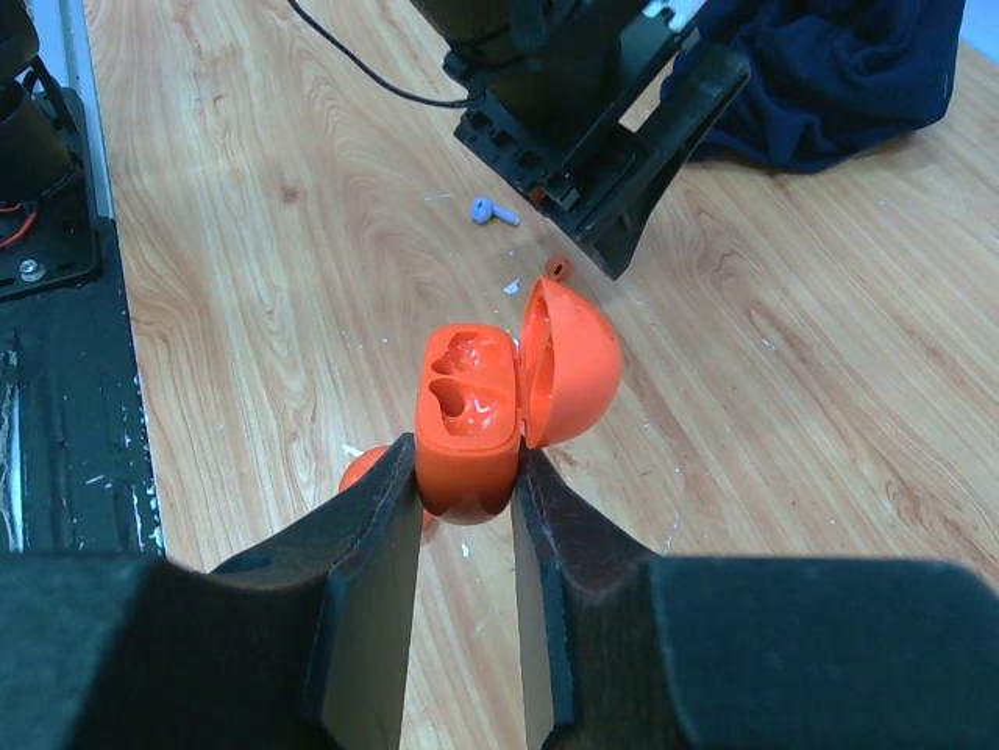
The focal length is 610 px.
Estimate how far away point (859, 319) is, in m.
0.376
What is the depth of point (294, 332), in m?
0.365
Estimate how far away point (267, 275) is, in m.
0.387
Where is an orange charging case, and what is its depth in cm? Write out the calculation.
Location: (490, 391)
Endpoints: (416, 469), (591, 305)
Span in pixels = √((591 − 416)² + (469 − 305)²) = 240 px
True span ≈ 4.6 cm
Distance from the camera = focal length × true span ÷ span in pixels = 610 × 4.6 ÷ 240 = 11.7 cm
